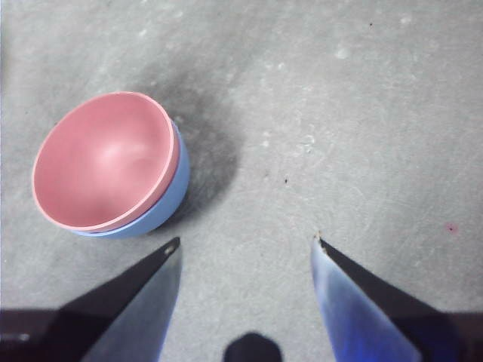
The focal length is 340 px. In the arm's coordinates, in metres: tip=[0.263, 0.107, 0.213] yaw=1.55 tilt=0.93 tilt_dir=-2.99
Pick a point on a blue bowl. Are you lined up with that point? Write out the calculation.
Blue bowl: pixel (167, 205)
Going straight down, the gripper lands at: (295, 323)
Error right in the image: about -0.108 m
Error up in the image: about 0.096 m
Image right, in the arm's axes = (cos(yaw), sin(yaw)) = (cos(1.55), sin(1.55)) = (0.021, 1.000)
Image up, in the arm's axes = (-sin(yaw), cos(yaw)) = (-1.000, 0.021)
Move = error right * image right + error up * image up = -0.108 * (0.021, 1.000) + 0.096 * (-1.000, 0.021) = (-0.098, -0.106) m
New position = tip + move = (0.263, 0.107) + (-0.098, -0.106) = (0.165, 0.001) m
Length of the move = sqrt((-0.098)^2 + (-0.106)^2) = 0.144 m
Lined up (within 0.02 m)? 0.144 >= 0.02, so no
